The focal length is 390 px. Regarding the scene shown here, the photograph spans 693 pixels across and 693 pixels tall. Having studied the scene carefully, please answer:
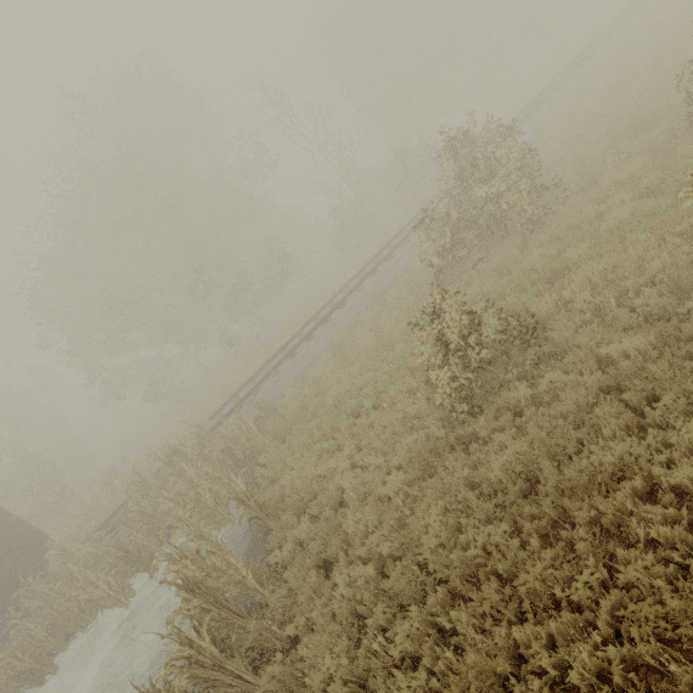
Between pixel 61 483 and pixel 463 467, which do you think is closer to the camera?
pixel 463 467

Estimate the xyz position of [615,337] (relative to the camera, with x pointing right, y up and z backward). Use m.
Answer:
(4.37, 0.15, -6.20)

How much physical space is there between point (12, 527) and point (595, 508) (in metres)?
20.3

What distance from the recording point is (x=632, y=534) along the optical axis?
435 cm

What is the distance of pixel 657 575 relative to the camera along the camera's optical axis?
3.83 metres

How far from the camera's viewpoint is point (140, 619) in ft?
35.2

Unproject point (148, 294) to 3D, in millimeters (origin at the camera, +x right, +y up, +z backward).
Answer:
(-11430, 2992, -22859)

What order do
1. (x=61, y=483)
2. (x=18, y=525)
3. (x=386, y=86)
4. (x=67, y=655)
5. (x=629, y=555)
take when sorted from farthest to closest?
(x=386, y=86) → (x=61, y=483) → (x=18, y=525) → (x=67, y=655) → (x=629, y=555)

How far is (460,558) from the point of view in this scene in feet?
17.2

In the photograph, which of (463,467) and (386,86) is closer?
(463,467)

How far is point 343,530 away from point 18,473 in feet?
71.5

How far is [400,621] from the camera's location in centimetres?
524

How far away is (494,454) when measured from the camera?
5.91m

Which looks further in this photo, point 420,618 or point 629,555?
point 420,618

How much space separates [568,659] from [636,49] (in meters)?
23.6

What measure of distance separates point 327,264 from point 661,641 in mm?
27713

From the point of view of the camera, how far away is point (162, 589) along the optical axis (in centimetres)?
1112

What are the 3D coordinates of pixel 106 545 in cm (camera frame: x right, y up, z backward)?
(-741, -615, -1225)

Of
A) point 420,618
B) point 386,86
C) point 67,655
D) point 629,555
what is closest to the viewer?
point 629,555

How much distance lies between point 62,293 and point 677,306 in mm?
27431

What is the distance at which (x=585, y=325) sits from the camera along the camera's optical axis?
7151 mm

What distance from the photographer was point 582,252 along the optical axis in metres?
8.30
